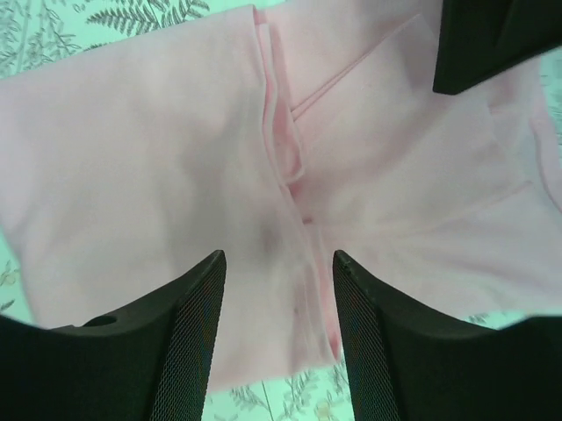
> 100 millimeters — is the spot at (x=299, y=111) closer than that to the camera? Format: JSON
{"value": false}
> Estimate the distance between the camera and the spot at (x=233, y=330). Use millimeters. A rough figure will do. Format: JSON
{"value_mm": 244}
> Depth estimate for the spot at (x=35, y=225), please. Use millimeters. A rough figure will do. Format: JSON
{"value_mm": 237}
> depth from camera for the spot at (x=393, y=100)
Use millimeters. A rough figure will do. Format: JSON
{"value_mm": 220}
